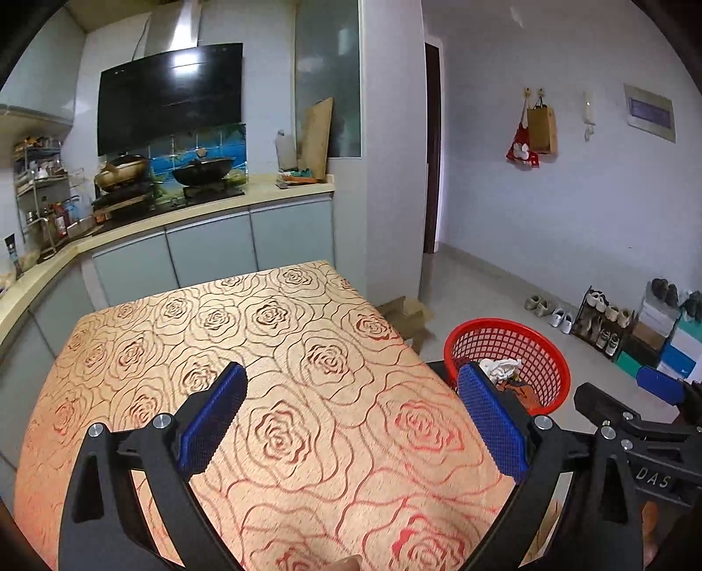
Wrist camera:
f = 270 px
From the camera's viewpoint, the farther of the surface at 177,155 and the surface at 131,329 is the surface at 177,155.
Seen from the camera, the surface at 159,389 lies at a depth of 27.5 centimeters.
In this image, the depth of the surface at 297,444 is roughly 23.3 centimeters.
